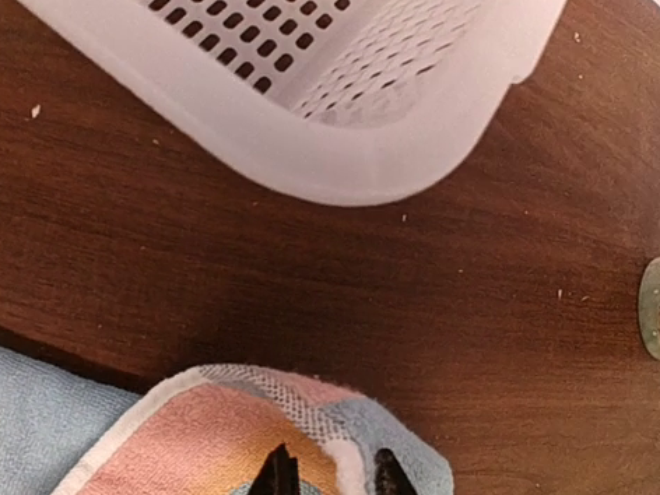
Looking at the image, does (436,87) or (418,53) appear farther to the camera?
(418,53)

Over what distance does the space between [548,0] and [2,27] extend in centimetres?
20.2

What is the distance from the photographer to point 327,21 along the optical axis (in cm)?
20.1

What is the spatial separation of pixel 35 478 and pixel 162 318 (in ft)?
0.255

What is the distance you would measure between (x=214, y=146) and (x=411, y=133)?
37 millimetres

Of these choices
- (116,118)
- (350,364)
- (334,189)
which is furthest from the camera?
(350,364)

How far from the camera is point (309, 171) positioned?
7.7cm

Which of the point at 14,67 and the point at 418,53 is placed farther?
the point at 14,67

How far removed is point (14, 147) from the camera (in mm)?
147

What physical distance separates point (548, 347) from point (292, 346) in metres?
0.142

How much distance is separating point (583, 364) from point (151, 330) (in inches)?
8.99

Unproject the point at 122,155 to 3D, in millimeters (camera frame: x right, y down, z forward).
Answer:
(-78, -34, 164)

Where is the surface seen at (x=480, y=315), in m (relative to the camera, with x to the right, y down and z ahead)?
(0.071, 0.033, 0.217)

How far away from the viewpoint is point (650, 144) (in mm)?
305

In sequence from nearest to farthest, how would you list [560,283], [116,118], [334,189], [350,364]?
[334,189] < [116,118] < [350,364] < [560,283]

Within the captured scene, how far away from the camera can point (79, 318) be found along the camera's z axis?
0.152 meters

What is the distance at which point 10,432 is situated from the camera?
128mm

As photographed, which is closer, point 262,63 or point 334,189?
point 334,189

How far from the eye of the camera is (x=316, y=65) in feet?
0.624

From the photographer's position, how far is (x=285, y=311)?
181 mm

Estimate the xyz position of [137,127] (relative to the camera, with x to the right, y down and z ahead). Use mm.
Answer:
(-74, -45, 167)

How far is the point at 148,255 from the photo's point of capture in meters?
0.164

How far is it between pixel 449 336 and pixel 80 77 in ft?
0.628
